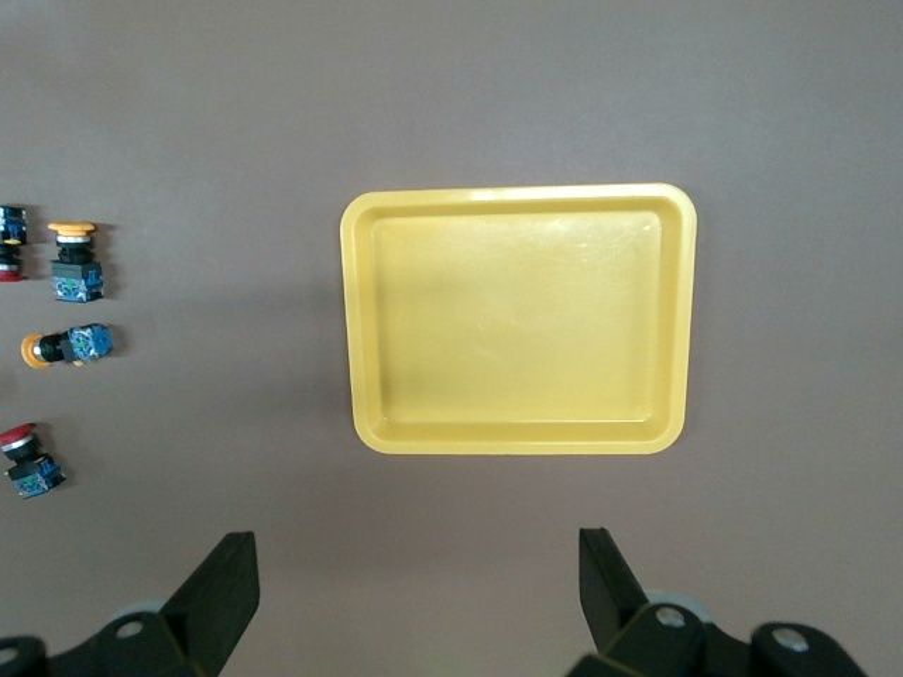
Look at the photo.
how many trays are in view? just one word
one
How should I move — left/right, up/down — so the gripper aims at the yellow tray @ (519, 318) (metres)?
right by 0.080 m; up by 0.037 m
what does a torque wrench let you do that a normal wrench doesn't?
it lets you tighten a bolt to a specific torque.
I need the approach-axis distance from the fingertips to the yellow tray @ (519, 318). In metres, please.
approx. 0.396 m
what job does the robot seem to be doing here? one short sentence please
it looks like it's getting ready to pick up the small parts and put them in the tray.
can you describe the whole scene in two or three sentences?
a shallow yellow tray with rounded corners sits empty on a plain grey surface. off to the left are some small parts with blue bodies and red or orange caps, which look like push buttons or switches. two dark gripper fingers poke in from the bottom edge.
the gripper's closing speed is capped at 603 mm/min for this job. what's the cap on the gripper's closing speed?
it's capped at 603 mm/min.
